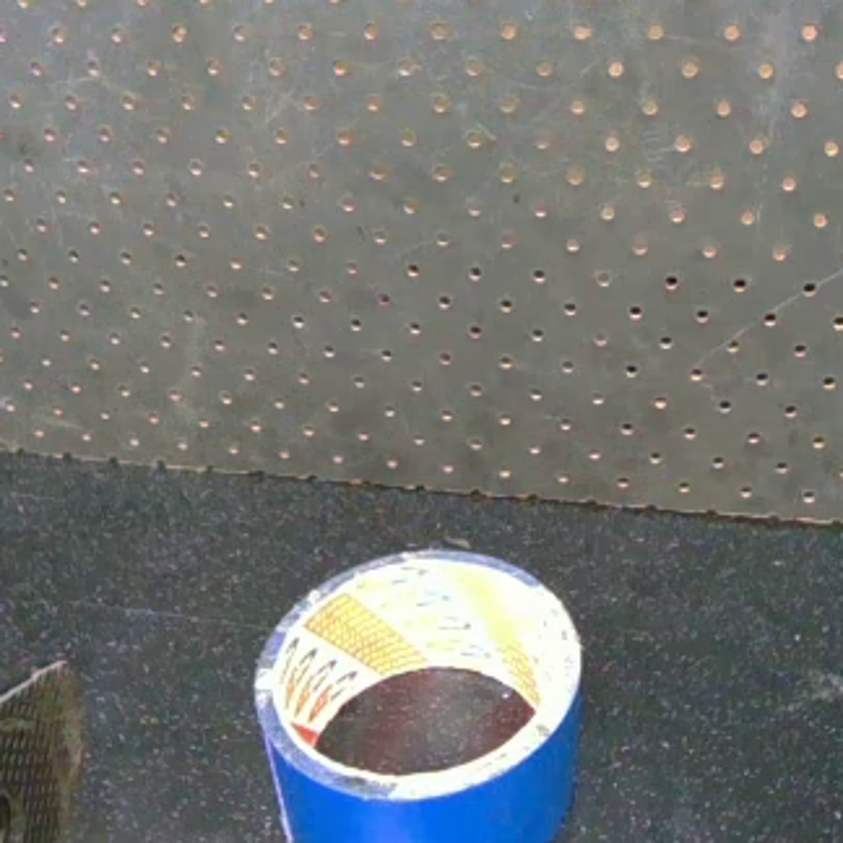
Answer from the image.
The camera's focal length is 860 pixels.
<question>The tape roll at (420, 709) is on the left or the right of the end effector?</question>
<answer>left</answer>
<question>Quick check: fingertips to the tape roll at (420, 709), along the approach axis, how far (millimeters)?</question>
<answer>about 127 millimeters</answer>
